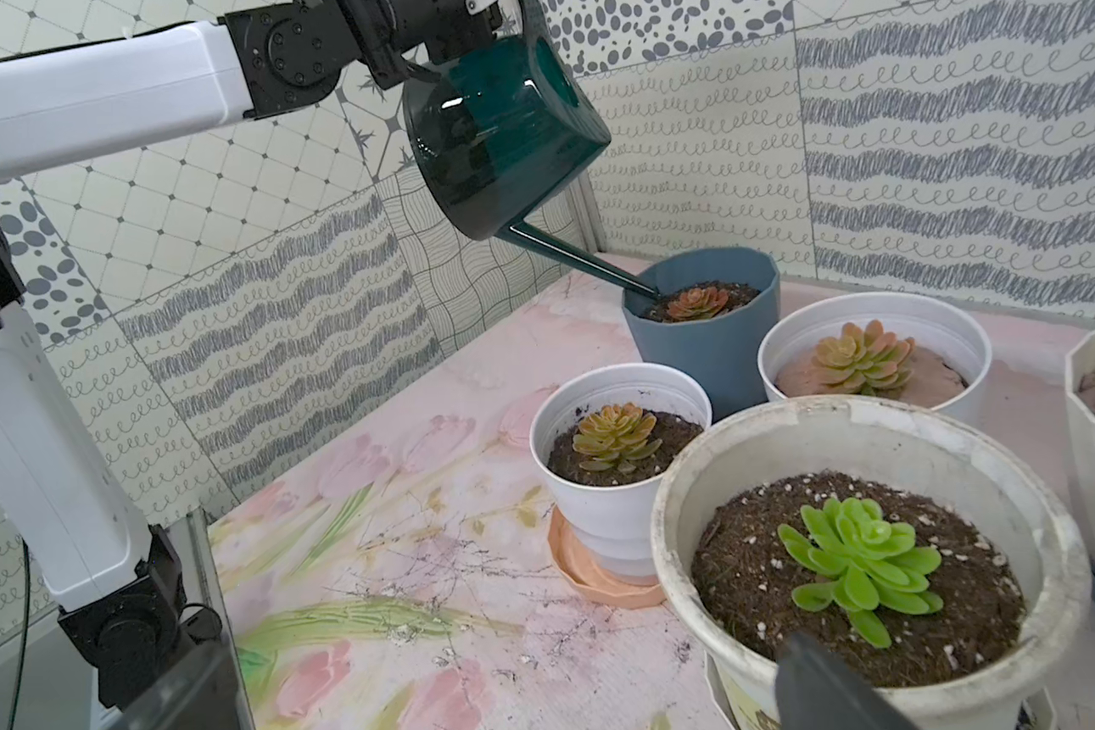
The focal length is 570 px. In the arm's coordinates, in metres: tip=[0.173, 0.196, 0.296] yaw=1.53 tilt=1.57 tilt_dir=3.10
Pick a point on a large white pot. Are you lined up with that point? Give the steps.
Large white pot: at (891, 443)
Going straight down, the gripper lands: below the picture
Error right in the picture ≈ 0.171 m
Error up in the picture ≈ 0.190 m
Picture right, in the arm's axes = (cos(yaw), sin(yaw)) = (cos(1.53), sin(1.53)) = (0.041, 0.999)
Picture up, in the arm's axes = (-sin(yaw), cos(yaw)) = (-0.999, 0.041)
Move = error right × picture right + error up × picture up = 0.171 × (0.041, 0.999) + 0.190 × (-0.999, 0.041) = (-0.183, 0.179) m
Target = tip + move = (0.173, 0.196) + (-0.183, 0.179) = (-0.010, 0.375) m
Distance to move = √((-0.183)² + 0.179²) = 0.256 m
Lined up (within 0.02 m)? 0.256 ≥ 0.02, so no
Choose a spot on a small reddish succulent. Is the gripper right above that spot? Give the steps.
Small reddish succulent: at (863, 359)
Going straight down, the gripper lands: below the picture
Error right in the picture ≈ 0.201 m
Error up in the picture ≈ 0.270 m
Picture right, in the arm's axes = (cos(yaw), sin(yaw)) = (cos(1.53), sin(1.53)) = (0.041, 0.999)
Picture up, in the arm's axes = (-sin(yaw), cos(yaw)) = (-0.999, 0.041)
Move = error right × picture right + error up × picture up = 0.201 × (0.041, 0.999) + 0.270 × (-0.999, 0.041) = (-0.261, 0.212) m
Target = tip + move = (0.173, 0.196) + (-0.261, 0.212) = (-0.088, 0.408) m
Distance to move = √((-0.261)² + 0.212²) = 0.336 m
Lined up (within 0.02 m)? 0.336 ≥ 0.02, so no
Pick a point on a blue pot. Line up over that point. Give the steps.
Blue pot: at (711, 348)
Going straight down, the gripper lands: below the picture
Error right in the picture ≈ 0.127 m
Error up in the picture ≈ 0.359 m
Picture right, in the arm's axes = (cos(yaw), sin(yaw)) = (cos(1.53), sin(1.53)) = (0.041, 0.999)
Picture up, in the arm's axes = (-sin(yaw), cos(yaw)) = (-0.999, 0.041)
Move = error right × picture right + error up × picture up = 0.127 × (0.041, 0.999) + 0.359 × (-0.999, 0.041) = (-0.353, 0.142) m
Target = tip + move = (0.173, 0.196) + (-0.353, 0.142) = (-0.180, 0.338) m
Distance to move = √((-0.353)² + 0.142²) = 0.380 m
Lined up to begin with (within 0.02 m)? 0.380 ≥ 0.02, so no
